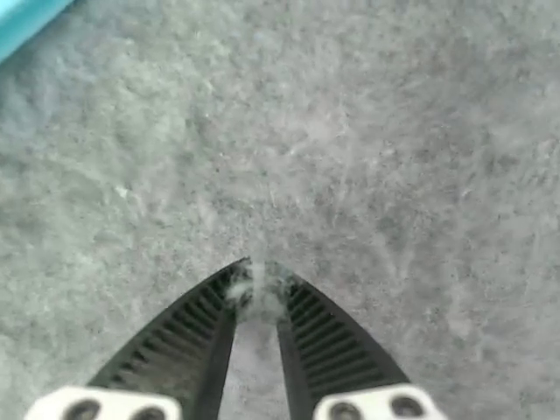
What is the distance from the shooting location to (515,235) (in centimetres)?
16.2

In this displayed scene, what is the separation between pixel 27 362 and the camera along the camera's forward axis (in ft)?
0.471

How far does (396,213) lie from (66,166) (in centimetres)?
12.5

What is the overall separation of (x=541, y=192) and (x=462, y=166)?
3.6cm

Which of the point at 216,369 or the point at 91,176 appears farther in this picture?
the point at 91,176

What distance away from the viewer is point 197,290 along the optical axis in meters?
0.114

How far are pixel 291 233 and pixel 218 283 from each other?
0.043m

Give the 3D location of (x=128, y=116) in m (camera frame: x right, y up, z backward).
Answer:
(-0.058, 0.034, -0.144)

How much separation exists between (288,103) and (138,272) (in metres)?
0.085

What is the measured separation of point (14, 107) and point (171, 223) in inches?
2.69

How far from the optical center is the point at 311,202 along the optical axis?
15.3 centimetres

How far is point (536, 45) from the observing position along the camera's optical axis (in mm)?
160

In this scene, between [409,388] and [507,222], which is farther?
[507,222]

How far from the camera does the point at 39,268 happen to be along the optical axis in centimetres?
14.3

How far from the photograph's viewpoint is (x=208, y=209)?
0.488 feet

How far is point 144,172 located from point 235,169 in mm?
33

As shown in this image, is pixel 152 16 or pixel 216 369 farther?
pixel 152 16

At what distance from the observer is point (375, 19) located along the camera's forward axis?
15.2cm

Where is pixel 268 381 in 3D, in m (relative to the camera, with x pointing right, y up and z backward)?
(-0.008, -0.066, -0.153)

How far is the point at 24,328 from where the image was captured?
143mm

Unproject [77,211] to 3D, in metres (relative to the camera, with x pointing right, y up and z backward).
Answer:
(-0.076, 0.000, -0.144)
